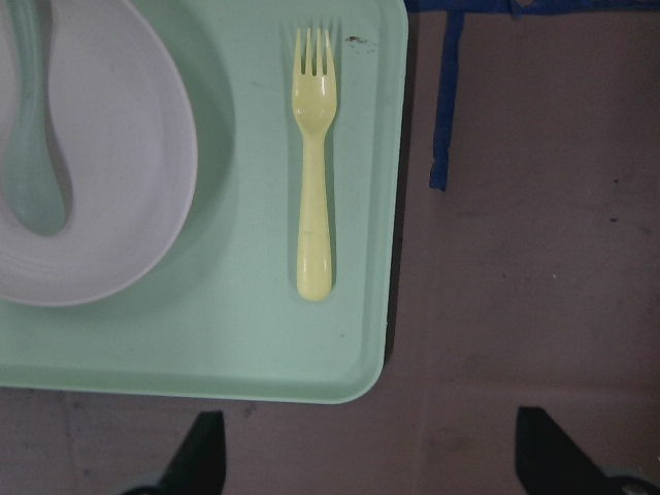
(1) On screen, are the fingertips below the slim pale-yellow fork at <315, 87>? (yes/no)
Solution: yes
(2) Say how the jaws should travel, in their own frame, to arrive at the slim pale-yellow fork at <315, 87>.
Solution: left: 2.3 cm / up: 13.7 cm / forward: 12.2 cm
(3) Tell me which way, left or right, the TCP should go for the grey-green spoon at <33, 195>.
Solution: left
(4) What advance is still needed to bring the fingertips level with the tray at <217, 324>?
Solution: 15.5 cm
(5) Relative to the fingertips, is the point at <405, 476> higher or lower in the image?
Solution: lower
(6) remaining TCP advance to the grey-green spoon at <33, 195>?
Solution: 12.8 cm
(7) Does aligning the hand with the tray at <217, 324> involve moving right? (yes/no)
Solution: no
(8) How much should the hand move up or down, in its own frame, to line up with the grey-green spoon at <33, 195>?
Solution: up: 7.6 cm
